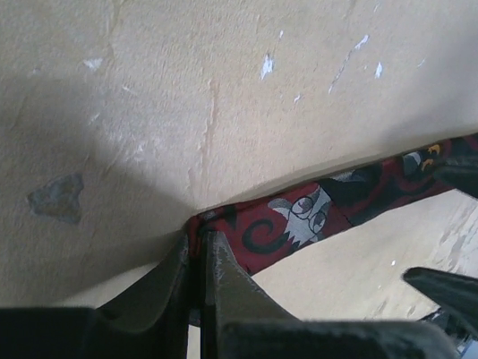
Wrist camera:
Robot, how far are your fingertips from the fabric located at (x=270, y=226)? Use inches. Reply in plain English.
Answer:
Distance from the fingertips to the fabric: 1.4 inches.
